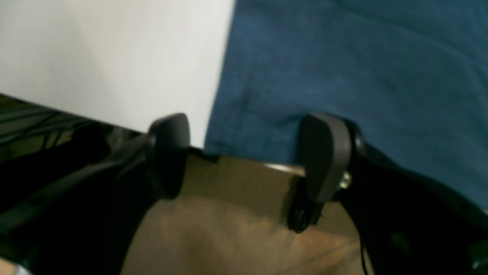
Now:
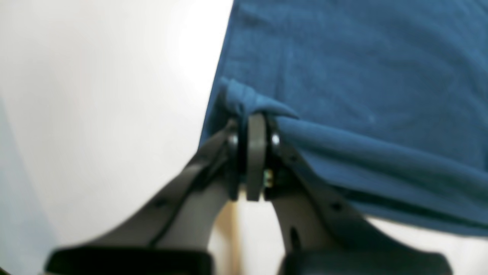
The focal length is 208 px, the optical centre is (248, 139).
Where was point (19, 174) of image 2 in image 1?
out of view
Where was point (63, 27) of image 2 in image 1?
out of view
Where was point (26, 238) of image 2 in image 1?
[35, 16]
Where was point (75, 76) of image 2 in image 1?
out of view
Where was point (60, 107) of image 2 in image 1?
out of view
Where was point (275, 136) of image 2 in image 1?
moved
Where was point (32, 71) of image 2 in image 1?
out of view
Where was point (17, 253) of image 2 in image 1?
[27, 38]
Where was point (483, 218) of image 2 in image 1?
out of view
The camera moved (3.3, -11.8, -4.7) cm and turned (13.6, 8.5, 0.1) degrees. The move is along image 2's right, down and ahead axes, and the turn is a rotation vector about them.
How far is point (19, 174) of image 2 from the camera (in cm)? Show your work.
In image 1: out of view, so can't triangulate
Estimated depth ≈ 15.4 cm
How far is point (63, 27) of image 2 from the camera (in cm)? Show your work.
In image 1: out of view, so can't triangulate
Estimated depth ≈ 15.9 cm
